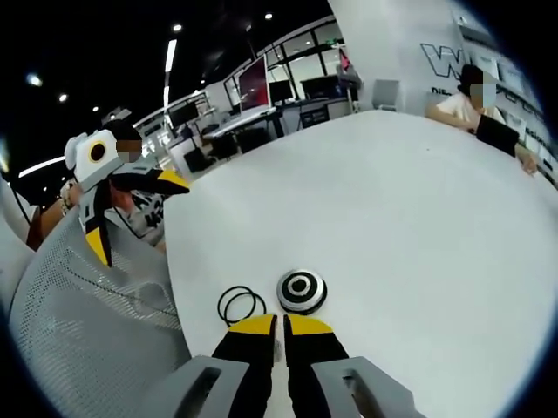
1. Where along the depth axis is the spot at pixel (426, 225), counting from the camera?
That's 177 millimeters.
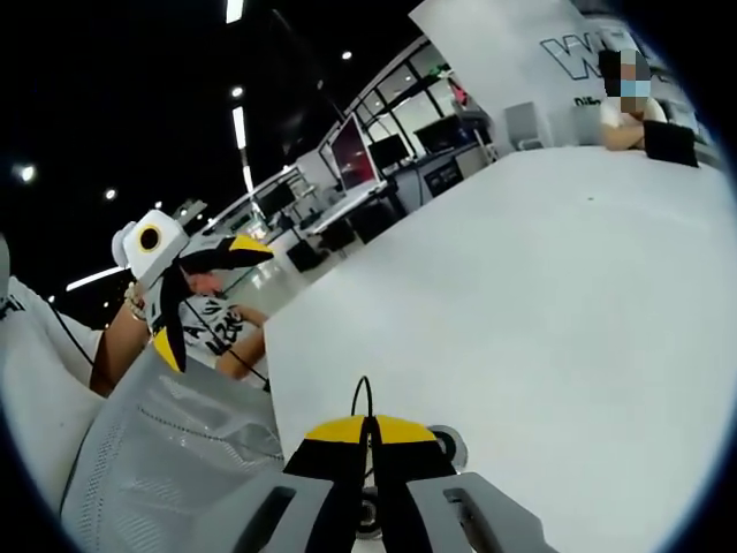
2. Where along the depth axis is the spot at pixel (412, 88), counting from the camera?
That's 2622 millimeters.
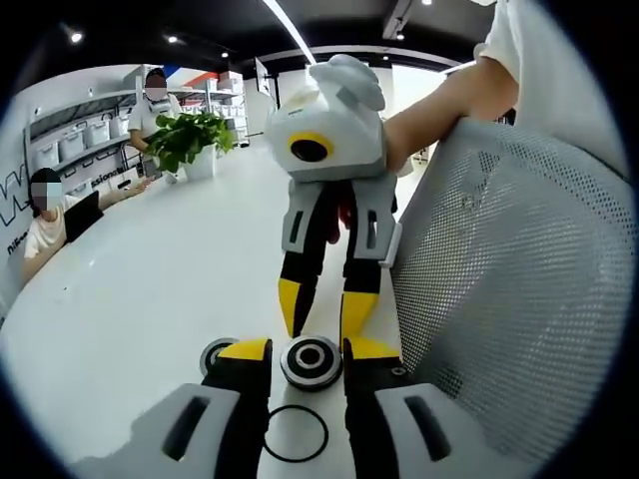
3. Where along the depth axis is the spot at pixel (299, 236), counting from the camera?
That's 167 millimeters.
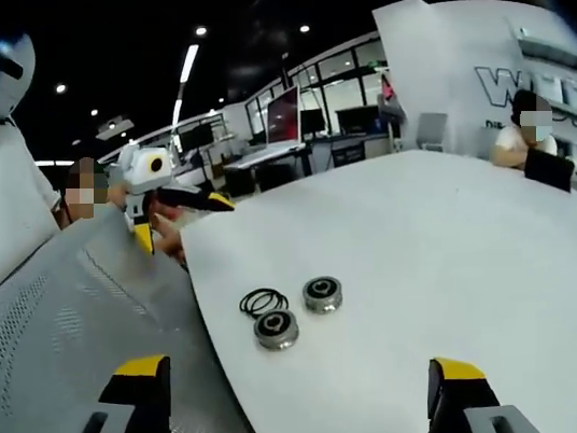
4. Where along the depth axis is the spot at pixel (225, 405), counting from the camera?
That's 146 millimeters.
